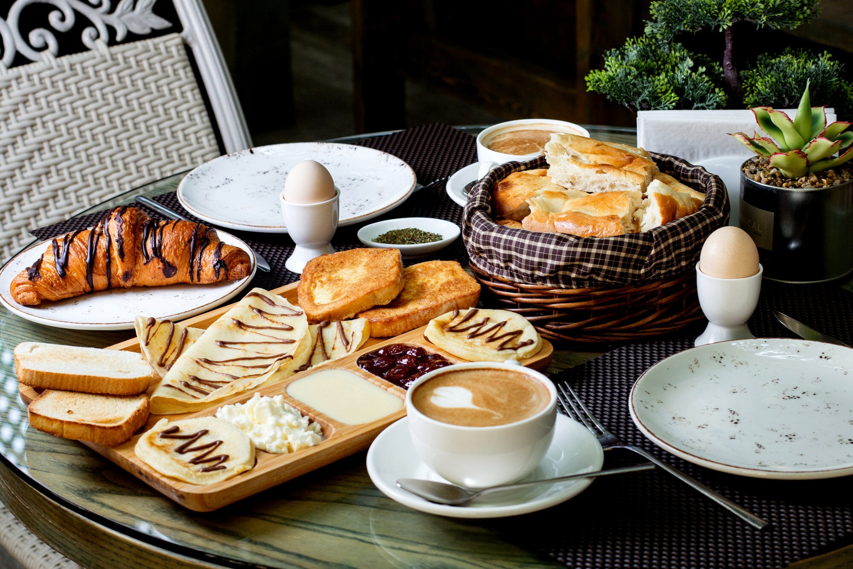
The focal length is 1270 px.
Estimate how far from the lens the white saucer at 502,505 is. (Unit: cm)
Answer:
Roughly 75.6 centimeters.
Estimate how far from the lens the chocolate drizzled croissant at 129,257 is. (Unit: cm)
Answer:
Roughly 103.4 centimeters.
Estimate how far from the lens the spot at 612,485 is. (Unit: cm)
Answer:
Roughly 79.8 centimeters.
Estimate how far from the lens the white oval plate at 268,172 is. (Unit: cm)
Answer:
Roughly 126.5 centimeters.
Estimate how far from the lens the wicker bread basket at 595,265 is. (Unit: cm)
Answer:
Roughly 90.9 centimeters.
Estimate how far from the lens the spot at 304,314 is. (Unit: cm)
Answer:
Roughly 95.8 centimeters.
